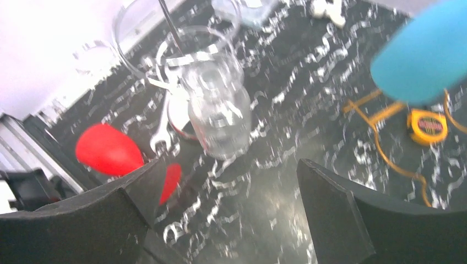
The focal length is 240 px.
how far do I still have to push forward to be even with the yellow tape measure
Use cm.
19.7
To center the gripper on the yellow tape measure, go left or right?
right
